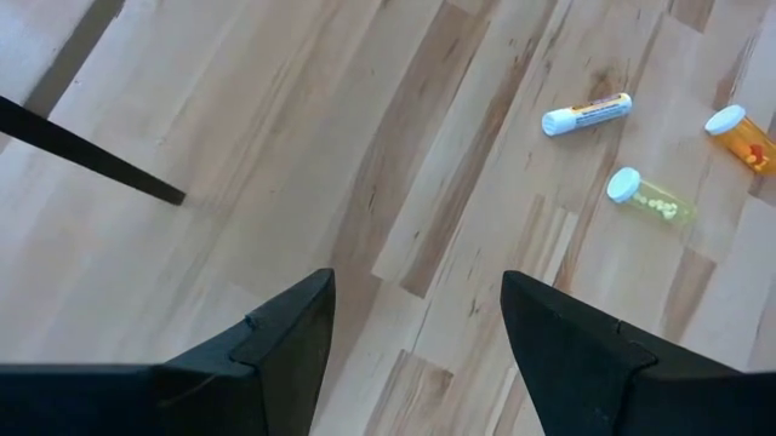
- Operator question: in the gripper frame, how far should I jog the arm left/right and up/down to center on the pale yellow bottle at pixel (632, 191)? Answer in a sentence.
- The sideways and vertical offset from the gripper's axis to the pale yellow bottle at pixel (632, 191) is 177 millimeters to the right and 26 millimeters down.
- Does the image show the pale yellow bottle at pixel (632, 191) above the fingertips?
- Yes.
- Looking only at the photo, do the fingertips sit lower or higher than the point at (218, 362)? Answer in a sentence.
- In the photo, the fingertips appear higher than the point at (218, 362).
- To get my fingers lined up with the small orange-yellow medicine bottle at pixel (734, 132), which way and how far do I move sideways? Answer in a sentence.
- For the fingers to line up with the small orange-yellow medicine bottle at pixel (734, 132), the hand should shift 276 millimeters to the right.
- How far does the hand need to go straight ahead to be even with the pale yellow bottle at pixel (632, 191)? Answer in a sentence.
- The remaining forward travel before the fingers are even with the pale yellow bottle at pixel (632, 191) is 196 millimeters.
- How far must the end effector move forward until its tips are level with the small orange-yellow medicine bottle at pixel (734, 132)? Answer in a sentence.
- Along the tool axis, the small orange-yellow medicine bottle at pixel (734, 132) sits beyond the tool tip by 235 millimeters.
